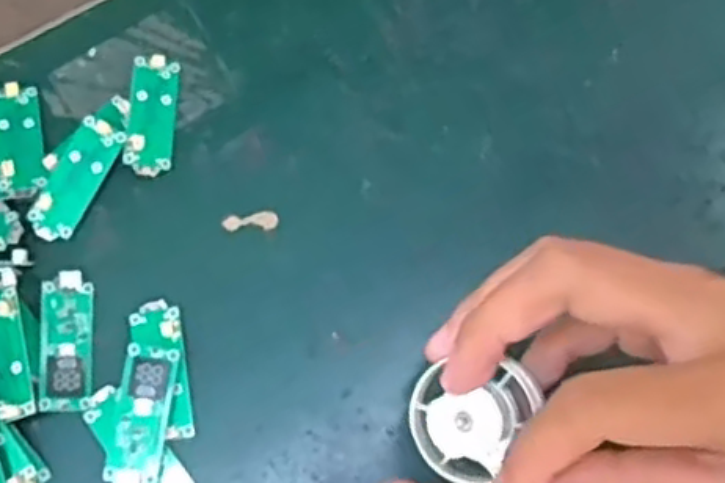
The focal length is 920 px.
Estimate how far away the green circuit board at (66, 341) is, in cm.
34.4
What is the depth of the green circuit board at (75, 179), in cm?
36.6
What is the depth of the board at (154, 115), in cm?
37.5
